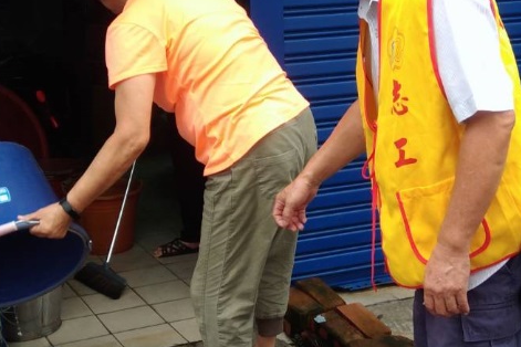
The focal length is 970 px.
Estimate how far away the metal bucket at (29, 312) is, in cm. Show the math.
Edges: (3, 332), (62, 307)
Real size ≈ 30.6 cm
Size in pixels = sqrt((62 - 3)^2 + (332 - 307)^2) = 64 px
Depth = focal length * real size / size in pixels = 970 * 30.6 / 64 = 463.8 cm
